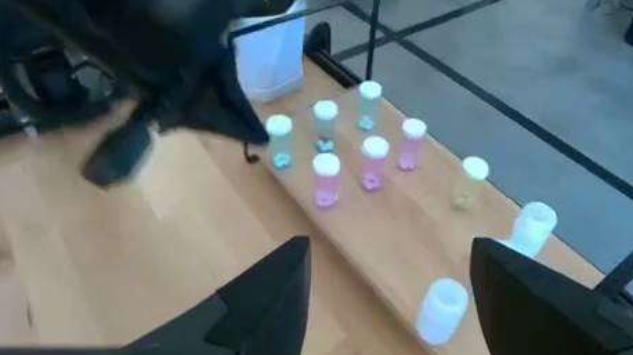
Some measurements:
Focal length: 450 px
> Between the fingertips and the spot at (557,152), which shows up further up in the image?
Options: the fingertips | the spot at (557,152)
the spot at (557,152)
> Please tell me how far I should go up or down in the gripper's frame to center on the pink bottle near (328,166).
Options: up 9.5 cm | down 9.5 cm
down 9.5 cm
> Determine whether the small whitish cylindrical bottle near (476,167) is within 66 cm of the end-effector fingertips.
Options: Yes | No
Yes
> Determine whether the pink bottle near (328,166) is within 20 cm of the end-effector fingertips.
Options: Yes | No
No
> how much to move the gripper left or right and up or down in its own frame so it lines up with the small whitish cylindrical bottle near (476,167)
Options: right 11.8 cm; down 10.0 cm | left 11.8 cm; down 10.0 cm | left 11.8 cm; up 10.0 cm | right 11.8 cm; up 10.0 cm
right 11.8 cm; down 10.0 cm
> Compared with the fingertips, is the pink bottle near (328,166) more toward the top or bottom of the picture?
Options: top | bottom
top
